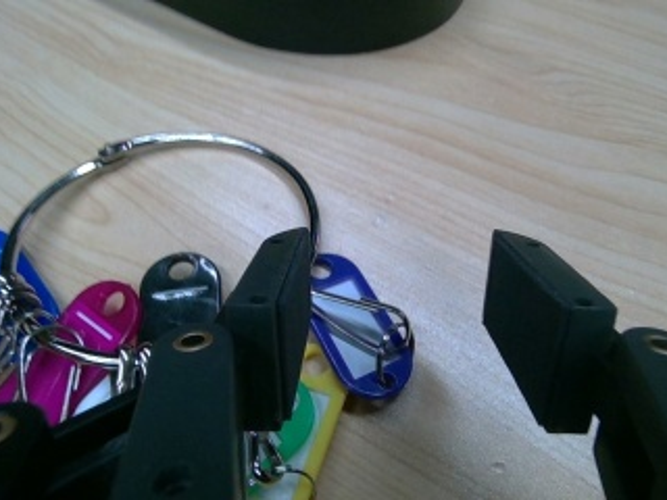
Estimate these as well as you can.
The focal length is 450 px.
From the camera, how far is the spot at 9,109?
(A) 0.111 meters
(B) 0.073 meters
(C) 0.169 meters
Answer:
(C) 0.169 meters
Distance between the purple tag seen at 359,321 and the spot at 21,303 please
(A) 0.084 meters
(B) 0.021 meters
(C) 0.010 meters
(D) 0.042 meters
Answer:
(A) 0.084 meters
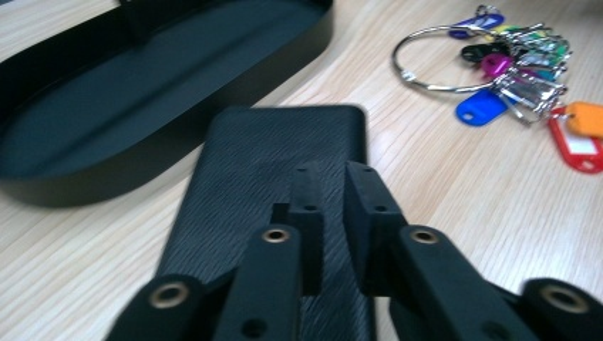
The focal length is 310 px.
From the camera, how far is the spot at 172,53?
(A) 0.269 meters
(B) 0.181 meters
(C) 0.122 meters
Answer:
(A) 0.269 meters
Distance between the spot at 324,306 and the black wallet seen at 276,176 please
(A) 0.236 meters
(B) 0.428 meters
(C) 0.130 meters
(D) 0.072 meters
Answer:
(D) 0.072 meters
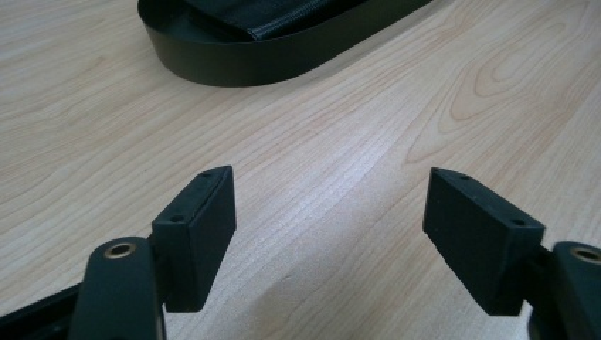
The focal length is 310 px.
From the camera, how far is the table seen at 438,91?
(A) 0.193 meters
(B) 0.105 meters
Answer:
(A) 0.193 meters
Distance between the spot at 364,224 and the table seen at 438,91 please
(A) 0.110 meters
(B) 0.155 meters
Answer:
(A) 0.110 meters
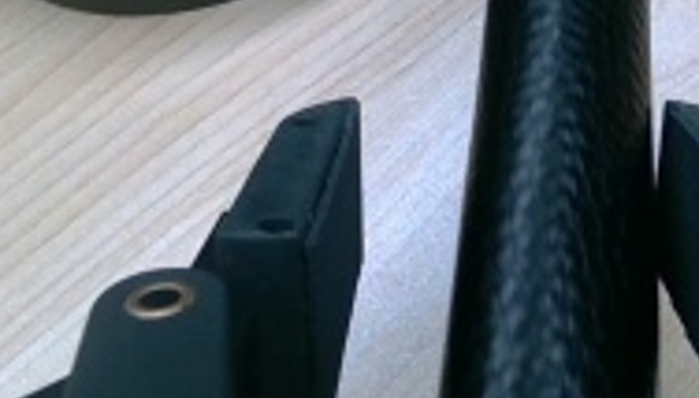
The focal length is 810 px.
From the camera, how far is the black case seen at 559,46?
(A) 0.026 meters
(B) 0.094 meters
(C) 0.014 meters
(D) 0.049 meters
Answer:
(B) 0.094 meters
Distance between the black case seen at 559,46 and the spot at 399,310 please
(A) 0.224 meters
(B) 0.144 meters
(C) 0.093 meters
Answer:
(C) 0.093 meters
